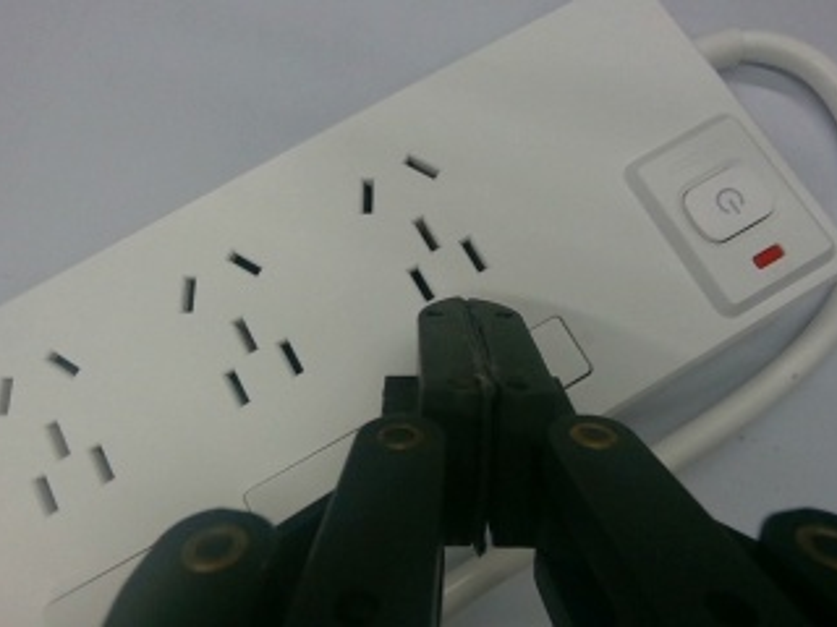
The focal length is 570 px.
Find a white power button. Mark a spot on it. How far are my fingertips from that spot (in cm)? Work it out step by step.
Where the fingertips would meet: pixel (459, 356), depth ≈ 11.2 cm
White power button: pixel (728, 202), depth ≈ 11.9 cm
Forward = object depth - fingertip depth = 11.9 - 11.2 = 0.7 cm
Right of the fingertips ≈ 5.7 cm
Down from the fingertips ≈ -3.2 cm
Distance = sqrt(forward^2 + right^2 + down^2) = sqrt(0.7^2 + 5.7^2 + (-3.2)^2) = 6.6 cm
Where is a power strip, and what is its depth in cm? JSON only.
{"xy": [563, 184], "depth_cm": 12.4}
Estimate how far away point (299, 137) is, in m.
0.16
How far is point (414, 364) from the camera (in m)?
0.12
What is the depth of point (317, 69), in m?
0.16
